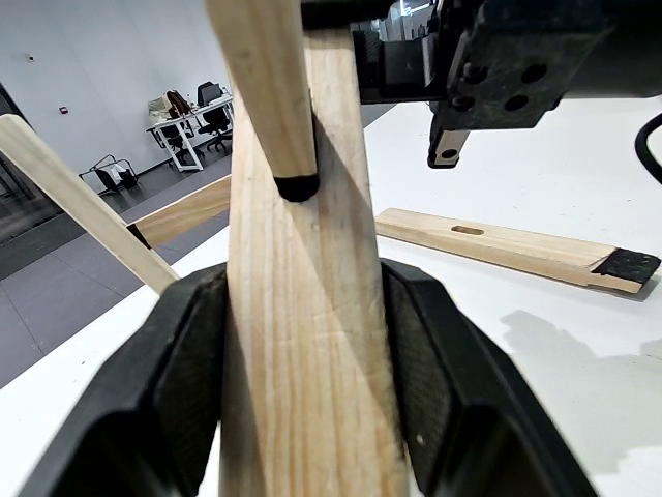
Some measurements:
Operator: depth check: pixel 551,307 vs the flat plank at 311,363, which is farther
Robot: pixel 551,307
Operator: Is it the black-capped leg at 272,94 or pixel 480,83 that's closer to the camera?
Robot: the black-capped leg at 272,94
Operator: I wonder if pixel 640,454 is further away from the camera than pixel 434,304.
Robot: yep
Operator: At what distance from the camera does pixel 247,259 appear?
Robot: 8.4 cm
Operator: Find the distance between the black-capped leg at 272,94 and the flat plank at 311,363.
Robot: 5.8 cm
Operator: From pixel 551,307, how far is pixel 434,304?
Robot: 23.5 cm
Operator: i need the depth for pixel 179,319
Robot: 6.4 cm
